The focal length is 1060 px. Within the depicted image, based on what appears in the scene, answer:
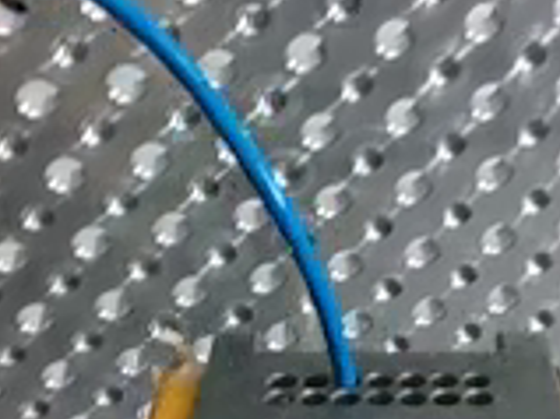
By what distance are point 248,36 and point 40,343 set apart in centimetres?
10.3

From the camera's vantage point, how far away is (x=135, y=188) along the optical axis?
0.26 meters

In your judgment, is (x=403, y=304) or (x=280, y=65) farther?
(x=403, y=304)

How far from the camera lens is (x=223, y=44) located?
0.24 metres

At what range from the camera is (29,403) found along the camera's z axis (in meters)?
0.30

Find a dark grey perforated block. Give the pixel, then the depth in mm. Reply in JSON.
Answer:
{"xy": [378, 413], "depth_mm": 113}

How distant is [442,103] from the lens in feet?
0.81

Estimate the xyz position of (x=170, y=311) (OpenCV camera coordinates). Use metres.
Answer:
(-0.028, 0.027, 0.278)

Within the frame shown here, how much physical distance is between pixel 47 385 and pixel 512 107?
0.14 meters

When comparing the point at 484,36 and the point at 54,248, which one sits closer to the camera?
the point at 484,36

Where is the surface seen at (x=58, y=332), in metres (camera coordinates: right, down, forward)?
(-0.058, 0.032, 0.280)

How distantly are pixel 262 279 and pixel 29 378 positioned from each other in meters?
0.07

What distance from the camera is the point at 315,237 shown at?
0.871 feet

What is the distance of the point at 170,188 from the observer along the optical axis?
0.26m

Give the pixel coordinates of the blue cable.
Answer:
(213,100)

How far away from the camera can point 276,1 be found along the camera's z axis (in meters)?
0.23

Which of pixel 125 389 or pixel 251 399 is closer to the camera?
pixel 251 399

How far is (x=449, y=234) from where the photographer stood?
0.27m

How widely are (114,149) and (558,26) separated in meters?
0.10
